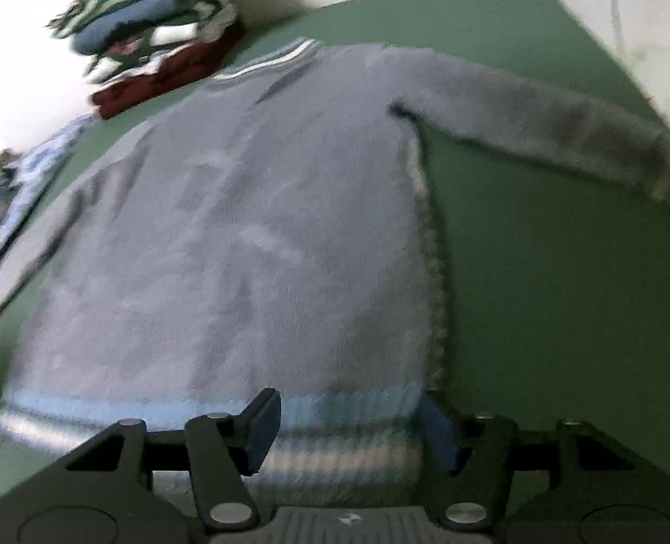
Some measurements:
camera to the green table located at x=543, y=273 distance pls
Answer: around 18.8 centimetres
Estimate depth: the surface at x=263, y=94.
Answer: around 38.4 centimetres
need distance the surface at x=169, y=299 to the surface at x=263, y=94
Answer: around 24.4 centimetres
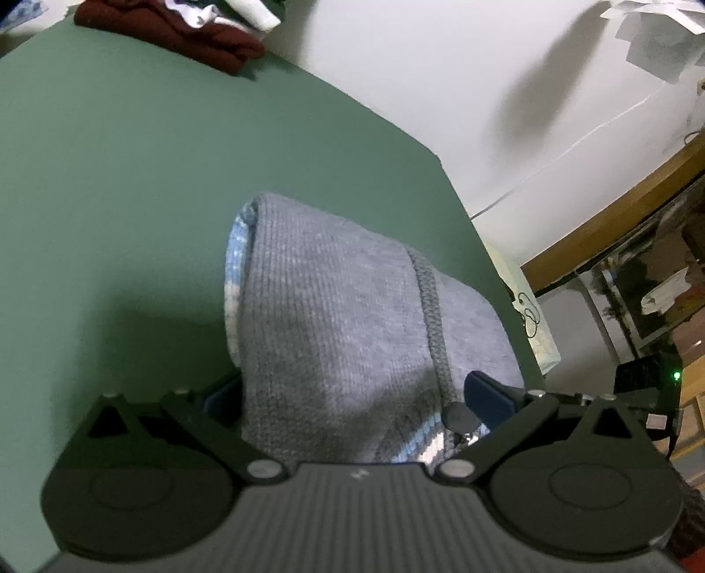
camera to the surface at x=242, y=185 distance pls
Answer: around 22.8 centimetres
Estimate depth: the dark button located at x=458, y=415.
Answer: around 16.9 centimetres
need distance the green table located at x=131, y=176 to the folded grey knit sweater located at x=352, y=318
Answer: around 16.4 centimetres
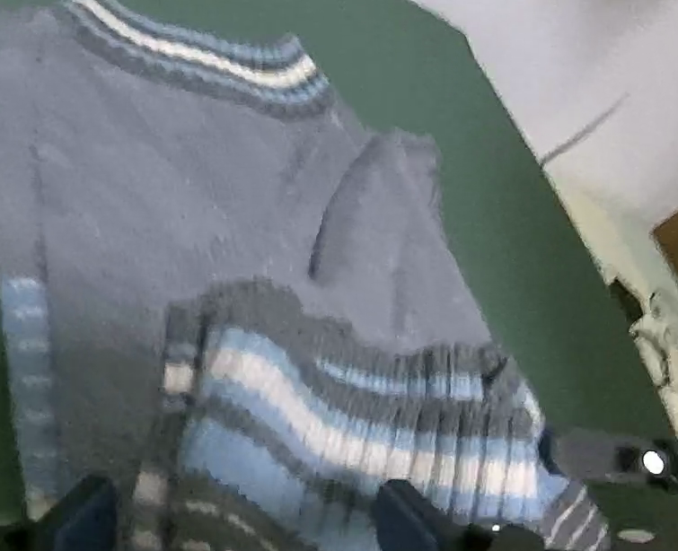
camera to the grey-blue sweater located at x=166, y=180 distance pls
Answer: around 23.3 centimetres
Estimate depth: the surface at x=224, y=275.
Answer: around 22.3 centimetres
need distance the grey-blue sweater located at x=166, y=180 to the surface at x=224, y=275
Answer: around 4.2 centimetres
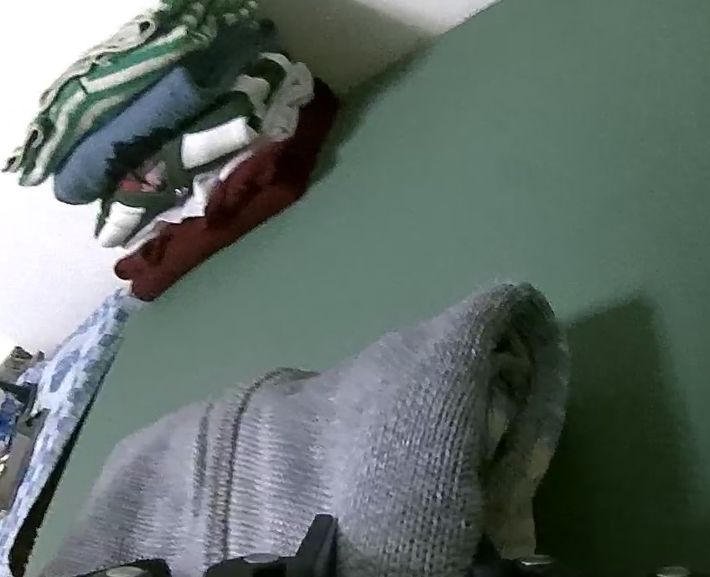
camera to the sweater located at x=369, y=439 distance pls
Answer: around 13.3 centimetres
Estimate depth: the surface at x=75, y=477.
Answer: around 50.9 centimetres
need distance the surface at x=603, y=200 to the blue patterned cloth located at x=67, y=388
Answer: around 69.7 centimetres
